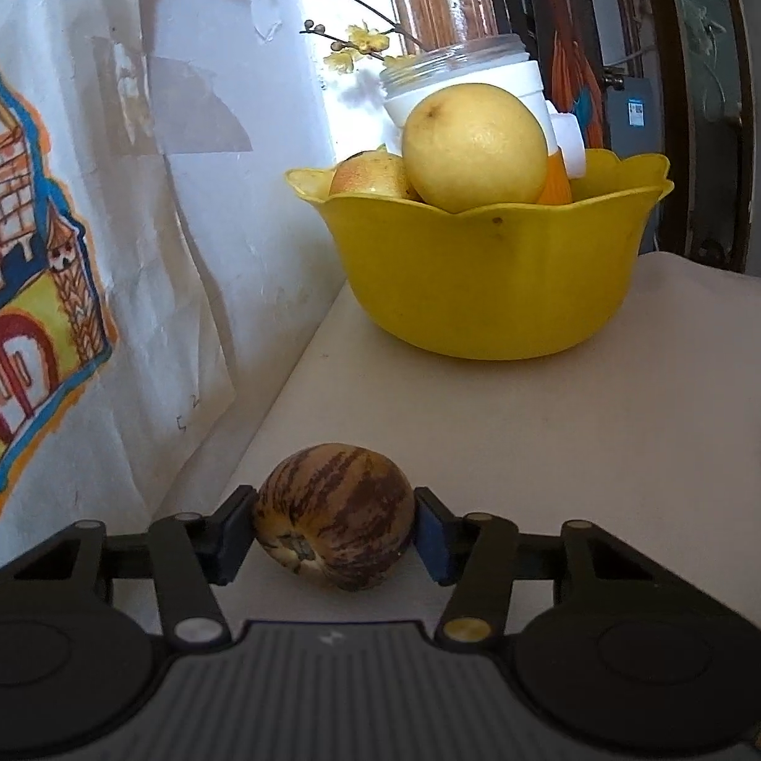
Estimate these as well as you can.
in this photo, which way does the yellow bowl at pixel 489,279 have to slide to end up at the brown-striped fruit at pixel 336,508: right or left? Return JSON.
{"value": "left"}
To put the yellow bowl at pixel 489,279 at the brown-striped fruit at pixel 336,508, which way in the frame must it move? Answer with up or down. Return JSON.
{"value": "down"}
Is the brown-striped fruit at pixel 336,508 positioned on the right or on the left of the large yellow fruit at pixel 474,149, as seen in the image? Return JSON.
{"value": "left"}
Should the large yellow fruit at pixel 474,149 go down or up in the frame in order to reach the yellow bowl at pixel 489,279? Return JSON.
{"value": "down"}
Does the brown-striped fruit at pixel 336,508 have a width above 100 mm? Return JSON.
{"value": false}
